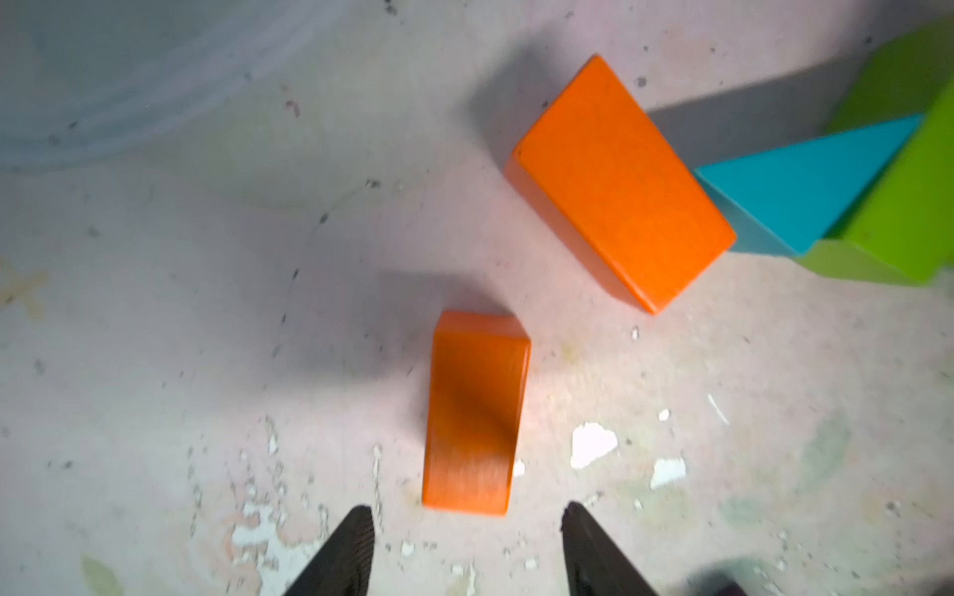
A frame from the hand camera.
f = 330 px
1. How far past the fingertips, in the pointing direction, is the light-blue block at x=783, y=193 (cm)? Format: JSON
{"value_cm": 2.9}
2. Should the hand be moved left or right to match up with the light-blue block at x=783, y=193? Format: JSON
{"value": "right"}
